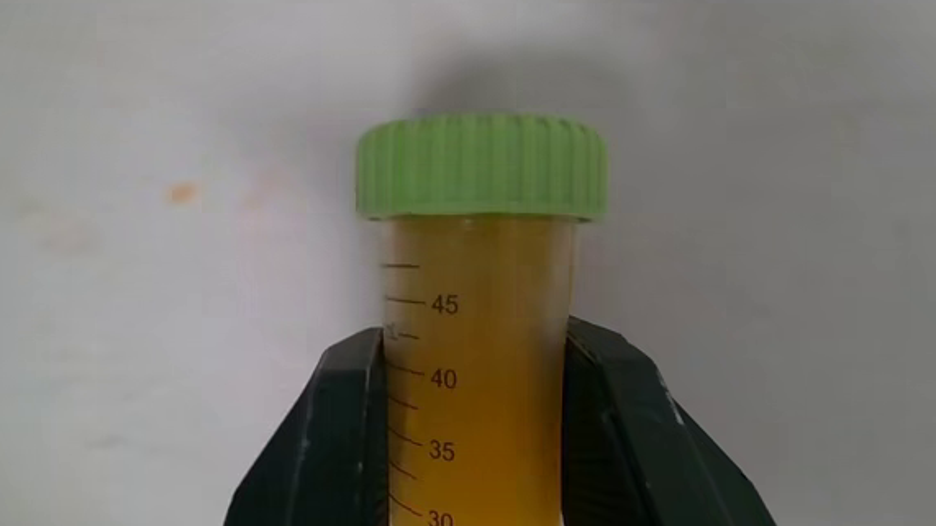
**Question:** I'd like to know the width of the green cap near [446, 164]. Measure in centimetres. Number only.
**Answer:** 1.2

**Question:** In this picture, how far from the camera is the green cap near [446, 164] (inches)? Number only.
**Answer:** 3.1

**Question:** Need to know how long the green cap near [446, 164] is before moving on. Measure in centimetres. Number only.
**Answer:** 3.3

